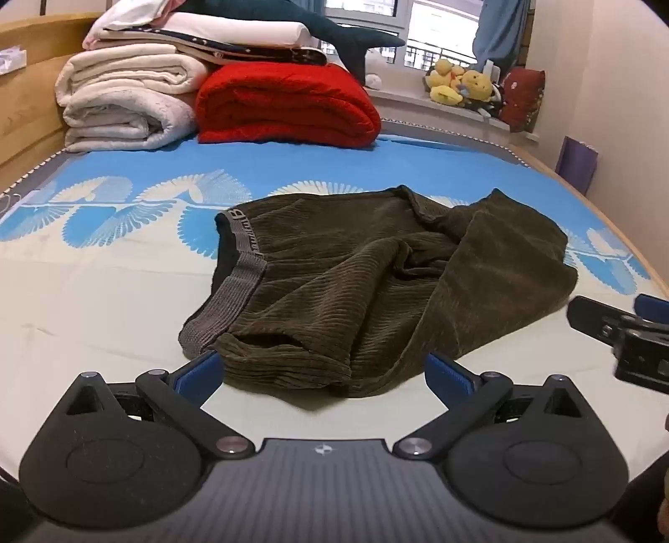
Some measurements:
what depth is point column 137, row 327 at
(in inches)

13.5 in

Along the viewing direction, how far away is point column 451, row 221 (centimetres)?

54.0 cm

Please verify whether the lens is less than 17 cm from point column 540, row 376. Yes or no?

No

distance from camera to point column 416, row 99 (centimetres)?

128.2 cm

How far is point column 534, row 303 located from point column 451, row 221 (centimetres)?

21.4 cm

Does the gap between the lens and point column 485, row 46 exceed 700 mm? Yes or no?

Yes

